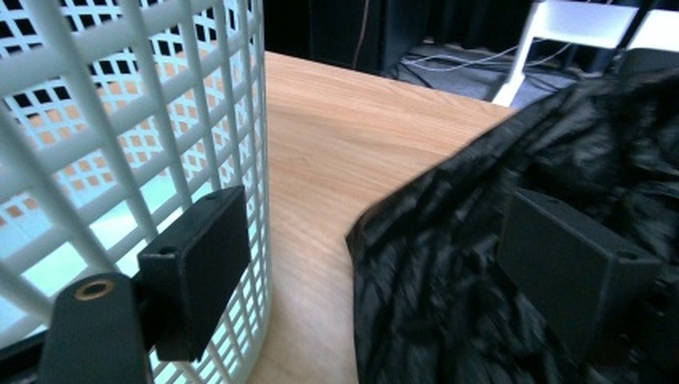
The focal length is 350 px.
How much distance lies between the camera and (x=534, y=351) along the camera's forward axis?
0.147m

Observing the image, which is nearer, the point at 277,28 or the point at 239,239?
the point at 239,239

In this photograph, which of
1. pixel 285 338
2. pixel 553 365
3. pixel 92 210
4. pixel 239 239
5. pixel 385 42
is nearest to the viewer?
pixel 92 210

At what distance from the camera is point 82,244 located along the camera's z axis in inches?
2.43

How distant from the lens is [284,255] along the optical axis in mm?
242

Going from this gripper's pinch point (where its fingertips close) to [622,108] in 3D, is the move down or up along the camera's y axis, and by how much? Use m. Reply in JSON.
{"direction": "up", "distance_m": 0.052}

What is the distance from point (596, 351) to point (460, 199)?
133 mm

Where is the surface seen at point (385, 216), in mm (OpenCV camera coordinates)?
(26, 14, 194)

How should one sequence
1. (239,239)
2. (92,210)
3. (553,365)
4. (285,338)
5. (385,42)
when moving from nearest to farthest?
(92,210) < (239,239) < (553,365) < (285,338) < (385,42)

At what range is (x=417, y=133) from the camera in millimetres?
349

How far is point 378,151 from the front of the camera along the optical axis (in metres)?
0.329

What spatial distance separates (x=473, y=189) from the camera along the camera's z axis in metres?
0.195

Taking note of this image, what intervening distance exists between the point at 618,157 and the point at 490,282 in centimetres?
10.1

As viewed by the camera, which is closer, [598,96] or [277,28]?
[598,96]

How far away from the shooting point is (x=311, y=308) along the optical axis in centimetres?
21.3

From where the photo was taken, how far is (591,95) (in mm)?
186

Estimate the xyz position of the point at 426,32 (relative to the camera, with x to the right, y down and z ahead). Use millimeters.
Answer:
(510, -923, 2012)

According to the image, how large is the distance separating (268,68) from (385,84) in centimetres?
15.9

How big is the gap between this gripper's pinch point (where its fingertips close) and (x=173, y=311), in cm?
6.5

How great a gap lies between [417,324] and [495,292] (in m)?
0.041

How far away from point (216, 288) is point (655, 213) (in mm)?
210

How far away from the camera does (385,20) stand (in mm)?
1417

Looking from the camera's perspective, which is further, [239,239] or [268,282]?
[268,282]

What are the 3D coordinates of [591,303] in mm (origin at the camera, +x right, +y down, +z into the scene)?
(49, 21, 66)

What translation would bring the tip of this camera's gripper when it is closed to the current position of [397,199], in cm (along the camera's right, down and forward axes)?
(2.5, -0.2, 8.5)

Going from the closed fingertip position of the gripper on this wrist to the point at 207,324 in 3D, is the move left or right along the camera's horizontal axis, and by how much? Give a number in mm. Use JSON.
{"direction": "left", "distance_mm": 36}

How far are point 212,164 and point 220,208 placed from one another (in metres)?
0.022
